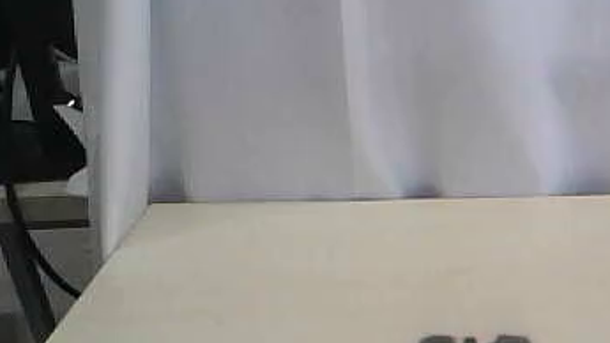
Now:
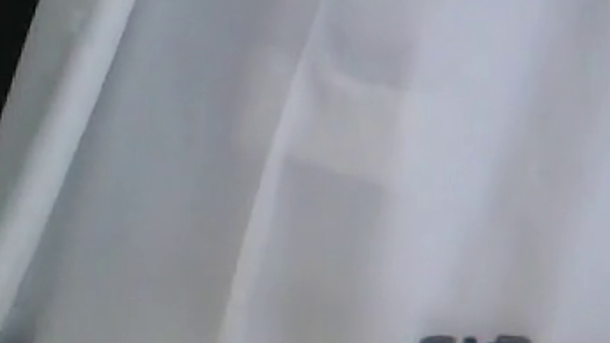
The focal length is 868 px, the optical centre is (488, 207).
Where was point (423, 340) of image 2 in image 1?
[554, 82]
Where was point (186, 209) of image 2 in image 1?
[276, 5]
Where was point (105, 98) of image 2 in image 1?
out of view
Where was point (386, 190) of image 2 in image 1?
out of view
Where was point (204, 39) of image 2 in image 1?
out of view
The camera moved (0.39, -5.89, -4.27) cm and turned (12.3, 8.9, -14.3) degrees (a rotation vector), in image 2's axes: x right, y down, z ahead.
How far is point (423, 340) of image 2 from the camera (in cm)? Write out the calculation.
Same point in image 1: (554, 82)
Lens distortion: small
With the camera's turn undone = (554, 82) rotated by (-12.3, -8.9, 14.3) degrees = (425, 271)
Disparity in y = 271 - 340 = -69 px
Pixels from centre = 271 - 207 = 64 px
Depth = (focal length × move down - pixels from centre × move ahead) / disparity = (868 × (-5.89) - 64 × (-4.27)) / (-69) = (-5112.52 - (-273.28)) / (-69) = -4839.24 / (-69) = 70.1 cm
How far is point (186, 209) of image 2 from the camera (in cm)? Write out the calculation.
Same point in image 1: (276, 5)
Lens distortion: small
With the camera's turn undone = (276, 5) rotated by (-12.3, -8.9, 14.3) degrees = (172, 125)
Disparity in y = 125 - 209 = -84 px
Pixels from centre = 125 - 207 = -82 px
Depth = (focal length × move down - pixels from centre × move ahead) / disparity = (868 × (-5.89) - (-82) × (-4.27)) / (-84) = (-5112.52 - 350.14) / (-84) = -5462.66 / (-84) = 65.0 cm
